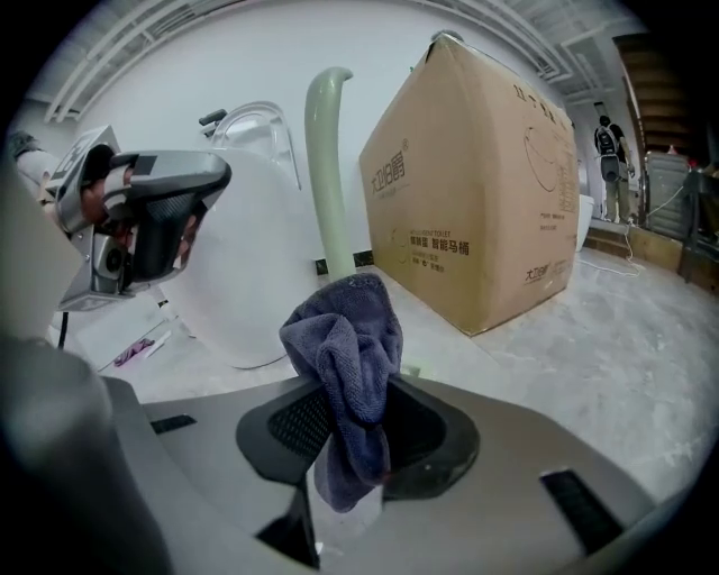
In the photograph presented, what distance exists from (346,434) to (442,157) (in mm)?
445

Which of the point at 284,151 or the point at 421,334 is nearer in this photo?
the point at 421,334

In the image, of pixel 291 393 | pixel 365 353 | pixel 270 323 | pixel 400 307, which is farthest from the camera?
pixel 400 307

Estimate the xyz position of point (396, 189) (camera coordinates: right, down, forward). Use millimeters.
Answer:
(114, -322, 499)

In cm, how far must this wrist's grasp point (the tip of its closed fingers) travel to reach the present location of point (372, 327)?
3.1

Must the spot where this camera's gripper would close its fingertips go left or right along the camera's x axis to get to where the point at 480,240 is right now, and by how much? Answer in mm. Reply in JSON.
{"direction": "right", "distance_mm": 226}

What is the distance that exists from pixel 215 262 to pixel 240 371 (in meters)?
0.259

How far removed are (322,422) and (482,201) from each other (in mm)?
362

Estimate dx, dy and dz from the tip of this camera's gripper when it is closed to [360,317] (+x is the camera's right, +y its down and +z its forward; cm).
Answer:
(0.6, -3.4, 0.4)

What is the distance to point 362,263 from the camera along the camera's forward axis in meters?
1.044

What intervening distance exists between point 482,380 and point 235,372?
50.9 cm

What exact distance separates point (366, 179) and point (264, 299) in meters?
0.769

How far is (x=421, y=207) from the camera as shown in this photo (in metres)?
0.400

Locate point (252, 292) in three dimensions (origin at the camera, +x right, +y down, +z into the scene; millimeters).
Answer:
(-202, 8, 283)

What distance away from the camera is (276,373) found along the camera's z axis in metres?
0.315

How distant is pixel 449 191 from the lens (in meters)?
0.295

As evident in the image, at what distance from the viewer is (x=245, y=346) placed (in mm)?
304

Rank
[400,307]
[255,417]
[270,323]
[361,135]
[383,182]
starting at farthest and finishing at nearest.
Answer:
[361,135], [383,182], [400,307], [270,323], [255,417]

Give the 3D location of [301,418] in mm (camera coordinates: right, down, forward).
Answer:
(-29, 65, 70)

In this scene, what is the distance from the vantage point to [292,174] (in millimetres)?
555

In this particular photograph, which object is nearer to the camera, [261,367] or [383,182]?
[261,367]

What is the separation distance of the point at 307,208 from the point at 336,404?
973 mm

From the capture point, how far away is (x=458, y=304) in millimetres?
358

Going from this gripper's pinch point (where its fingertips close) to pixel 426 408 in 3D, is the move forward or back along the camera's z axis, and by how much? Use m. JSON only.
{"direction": "back", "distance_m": 0.043}

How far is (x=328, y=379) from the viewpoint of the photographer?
0.088m

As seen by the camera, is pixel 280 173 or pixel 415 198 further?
pixel 415 198

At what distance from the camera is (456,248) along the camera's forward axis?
327 mm
